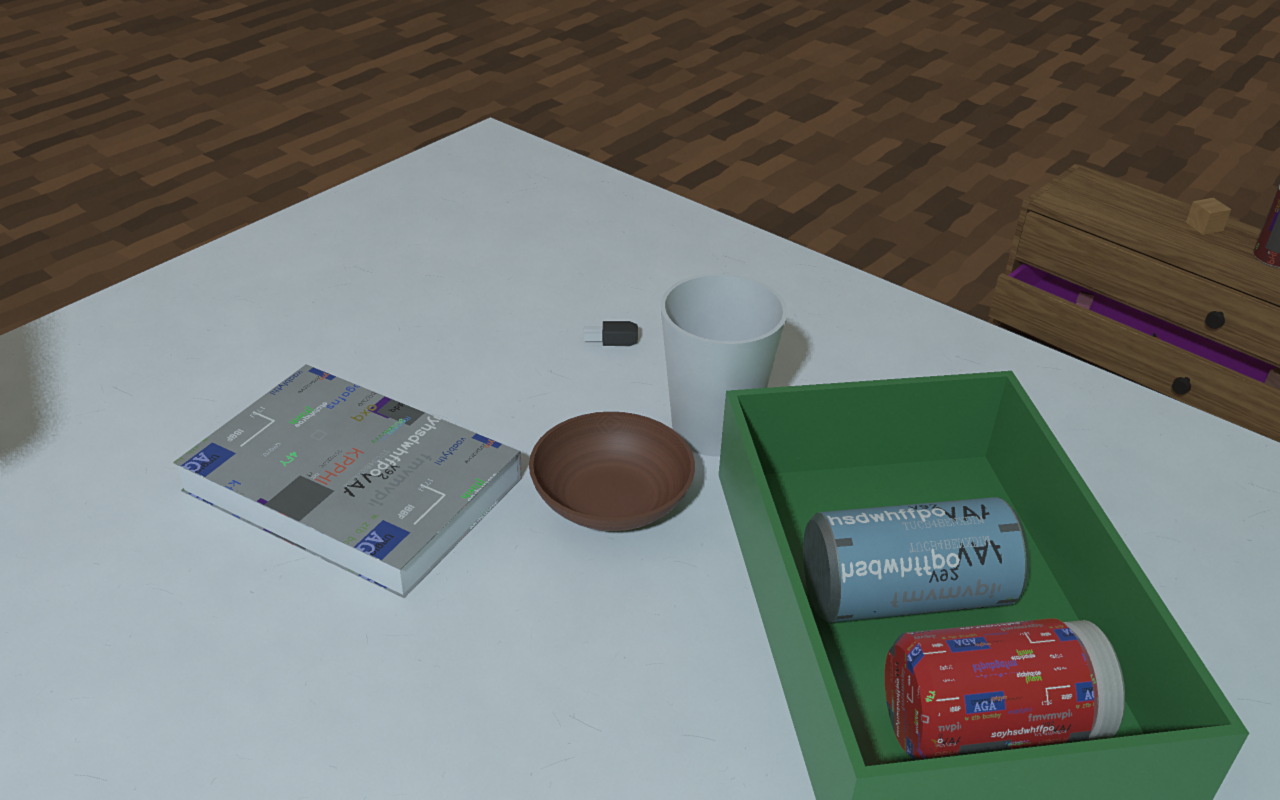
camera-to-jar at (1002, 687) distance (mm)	619
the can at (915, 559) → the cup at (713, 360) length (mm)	189
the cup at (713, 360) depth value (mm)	793
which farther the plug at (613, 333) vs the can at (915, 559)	plug
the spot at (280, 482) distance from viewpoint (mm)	786
